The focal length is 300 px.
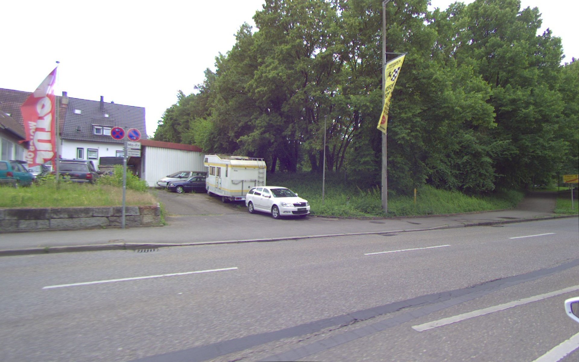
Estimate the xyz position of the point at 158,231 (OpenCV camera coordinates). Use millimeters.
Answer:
(-4025, 1402, 8947)

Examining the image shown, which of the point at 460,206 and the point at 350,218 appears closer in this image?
the point at 350,218

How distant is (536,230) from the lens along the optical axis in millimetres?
10715

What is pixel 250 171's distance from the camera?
18.6 m

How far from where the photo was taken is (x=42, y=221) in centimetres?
894

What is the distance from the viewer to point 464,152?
24.2 m

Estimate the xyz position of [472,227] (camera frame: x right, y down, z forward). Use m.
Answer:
(7.19, 1.69, 11.83)

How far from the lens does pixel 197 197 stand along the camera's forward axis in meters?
20.2

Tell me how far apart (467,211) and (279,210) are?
42.5 feet

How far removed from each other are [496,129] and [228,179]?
2206cm

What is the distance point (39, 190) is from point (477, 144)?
27036 mm

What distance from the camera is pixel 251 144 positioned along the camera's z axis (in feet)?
66.0

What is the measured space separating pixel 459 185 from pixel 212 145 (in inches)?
921

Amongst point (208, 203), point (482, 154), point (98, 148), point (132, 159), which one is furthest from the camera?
point (98, 148)

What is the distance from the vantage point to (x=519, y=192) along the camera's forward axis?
33839 mm

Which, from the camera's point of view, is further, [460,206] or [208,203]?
[460,206]

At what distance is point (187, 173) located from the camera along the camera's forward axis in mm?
26661

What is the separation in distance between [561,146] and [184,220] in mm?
28703

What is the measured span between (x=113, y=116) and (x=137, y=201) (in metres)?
38.9

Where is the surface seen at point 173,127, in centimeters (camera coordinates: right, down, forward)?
(-2199, -988, 5522)

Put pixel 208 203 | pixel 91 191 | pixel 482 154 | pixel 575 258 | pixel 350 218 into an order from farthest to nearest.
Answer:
1. pixel 482 154
2. pixel 208 203
3. pixel 350 218
4. pixel 91 191
5. pixel 575 258

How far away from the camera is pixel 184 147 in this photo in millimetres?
28609

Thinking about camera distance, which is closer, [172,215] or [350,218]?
[172,215]
